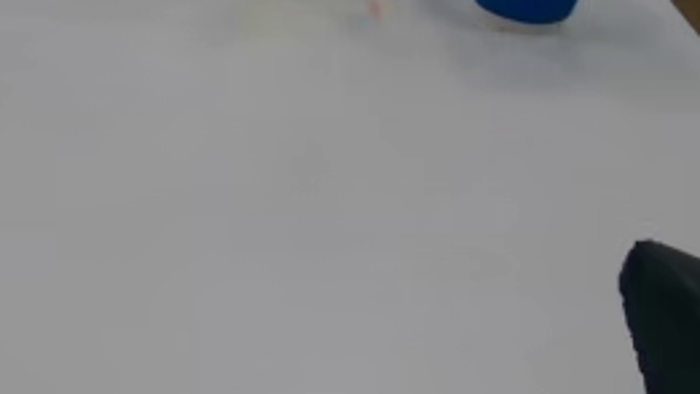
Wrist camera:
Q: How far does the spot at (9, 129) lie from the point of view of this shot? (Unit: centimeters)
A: 37.1
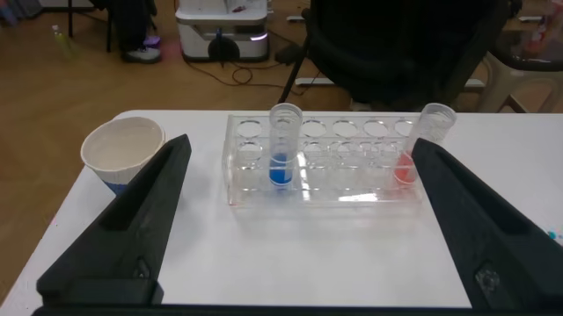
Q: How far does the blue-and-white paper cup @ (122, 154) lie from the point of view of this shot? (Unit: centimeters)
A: 29.7
